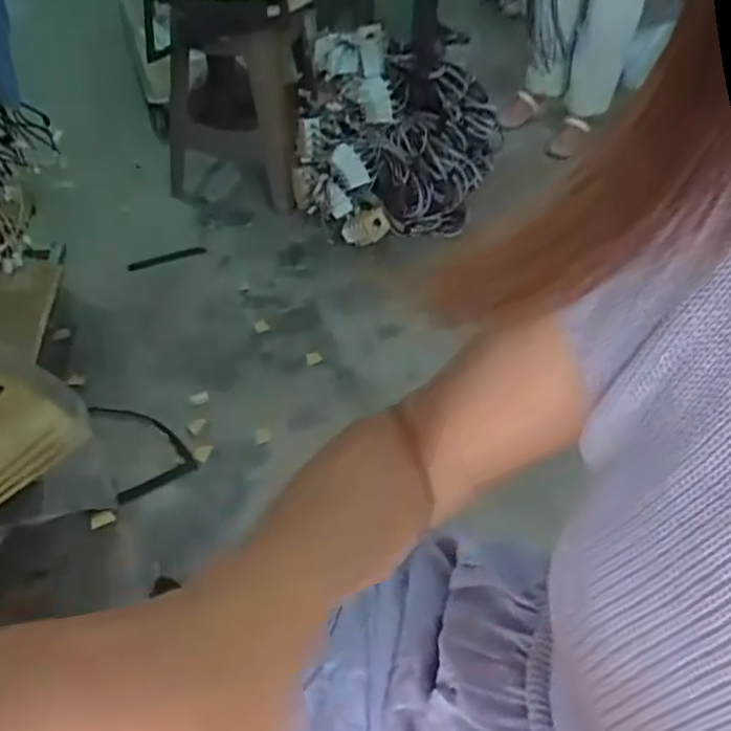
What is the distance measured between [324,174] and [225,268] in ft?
1.171

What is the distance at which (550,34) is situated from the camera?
6.423 ft

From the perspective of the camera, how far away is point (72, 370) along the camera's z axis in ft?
4.576

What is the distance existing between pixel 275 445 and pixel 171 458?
204mm

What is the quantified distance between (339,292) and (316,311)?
0.078 metres

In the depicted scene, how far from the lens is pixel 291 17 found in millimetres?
1702

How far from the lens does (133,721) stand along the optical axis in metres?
0.143

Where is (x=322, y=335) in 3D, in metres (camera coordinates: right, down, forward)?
(-0.099, -0.068, 1.520)

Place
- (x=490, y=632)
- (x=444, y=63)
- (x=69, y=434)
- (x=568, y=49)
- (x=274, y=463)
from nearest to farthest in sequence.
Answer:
1. (x=490, y=632)
2. (x=69, y=434)
3. (x=274, y=463)
4. (x=444, y=63)
5. (x=568, y=49)

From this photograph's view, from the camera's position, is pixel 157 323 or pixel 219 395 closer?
pixel 219 395

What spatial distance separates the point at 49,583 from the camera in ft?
3.691

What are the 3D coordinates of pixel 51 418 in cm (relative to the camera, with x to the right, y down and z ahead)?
(-53.7, 9.1, 114.3)

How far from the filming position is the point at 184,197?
1.856 metres

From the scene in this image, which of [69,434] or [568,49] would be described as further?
[568,49]

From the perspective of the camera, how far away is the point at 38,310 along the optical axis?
1.471 metres

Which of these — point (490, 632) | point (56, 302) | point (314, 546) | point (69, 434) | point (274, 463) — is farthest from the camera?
point (56, 302)

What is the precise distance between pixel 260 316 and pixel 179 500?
52.4 centimetres

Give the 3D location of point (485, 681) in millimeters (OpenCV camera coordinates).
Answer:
(73, 192, 406)

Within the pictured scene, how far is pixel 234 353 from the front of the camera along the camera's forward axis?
59.31 inches

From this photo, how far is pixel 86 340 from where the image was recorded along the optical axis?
145.0 centimetres

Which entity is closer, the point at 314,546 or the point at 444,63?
the point at 314,546

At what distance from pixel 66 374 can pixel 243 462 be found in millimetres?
430

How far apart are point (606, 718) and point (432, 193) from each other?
153.7 cm
